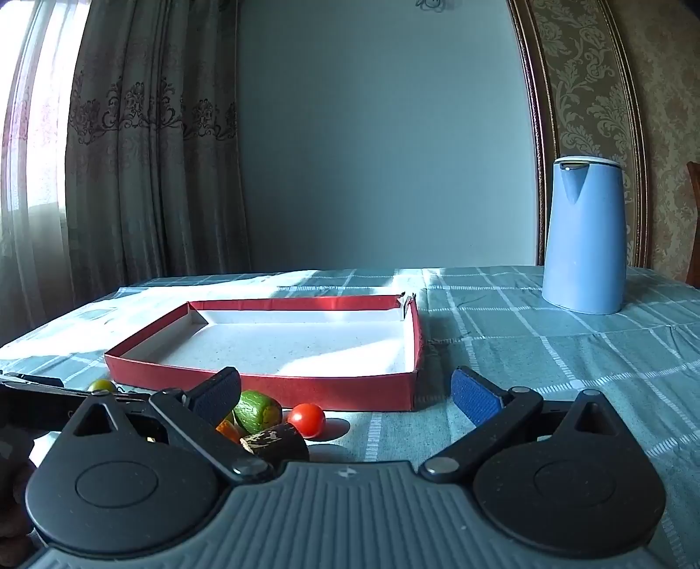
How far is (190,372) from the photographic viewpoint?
25.3 centimetres

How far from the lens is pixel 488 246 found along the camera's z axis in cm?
107.9

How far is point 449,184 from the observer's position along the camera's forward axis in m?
1.081

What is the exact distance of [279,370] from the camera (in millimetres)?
317

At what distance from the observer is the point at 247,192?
4.660ft

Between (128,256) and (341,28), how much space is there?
1.228 metres

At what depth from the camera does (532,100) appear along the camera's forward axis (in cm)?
77.2

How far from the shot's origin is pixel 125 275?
3.087 ft

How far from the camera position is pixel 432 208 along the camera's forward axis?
112.9cm

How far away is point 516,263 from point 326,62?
1.100m

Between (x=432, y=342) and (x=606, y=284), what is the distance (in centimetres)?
29.6

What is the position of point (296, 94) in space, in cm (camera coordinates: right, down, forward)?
(-21.0, -84.2, 121.2)

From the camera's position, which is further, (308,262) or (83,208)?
(308,262)

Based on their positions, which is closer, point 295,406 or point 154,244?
point 295,406

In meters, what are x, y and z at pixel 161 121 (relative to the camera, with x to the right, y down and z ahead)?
(-0.688, -0.632, 0.963)

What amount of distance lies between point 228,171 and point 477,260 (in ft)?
3.744

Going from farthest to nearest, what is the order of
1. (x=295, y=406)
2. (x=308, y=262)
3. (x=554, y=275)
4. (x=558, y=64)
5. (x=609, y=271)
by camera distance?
1. (x=308, y=262)
2. (x=558, y=64)
3. (x=554, y=275)
4. (x=609, y=271)
5. (x=295, y=406)

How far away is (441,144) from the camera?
3.448ft

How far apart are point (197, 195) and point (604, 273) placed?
1.376 m

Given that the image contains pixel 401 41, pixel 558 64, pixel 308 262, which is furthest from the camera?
pixel 308 262

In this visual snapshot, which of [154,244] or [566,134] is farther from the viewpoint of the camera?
[154,244]

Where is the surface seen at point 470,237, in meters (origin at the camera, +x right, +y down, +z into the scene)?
(0.444, -0.191, 1.101)

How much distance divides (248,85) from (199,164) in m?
0.476
